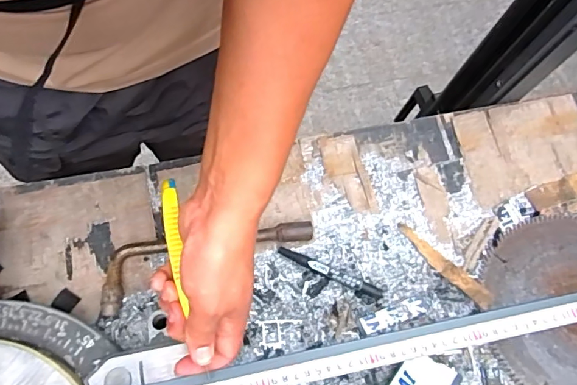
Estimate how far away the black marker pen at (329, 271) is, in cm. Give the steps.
Edge pixels: (277, 250), (382, 297)
True size parallel to the image plane ≈ 13.8 cm
Size in the image = √((382 − 277)² + (297 − 250)²) = 115 px
Focal length ≈ 470 px
Distance from the camera = focal length × true size ÷ size in the image = 470 × 13.8 ÷ 115 = 56.4 cm
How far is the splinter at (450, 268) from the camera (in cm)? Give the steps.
Edge pixels: (398, 225), (491, 304)
True size parallel to the image plane ≈ 15.2 cm
Size in the image = √((491 − 398)² + (304 − 225)²) = 122 px
Distance from the camera = focal length × true size ÷ size in the image = 470 × 15.2 ÷ 122 = 58.6 cm
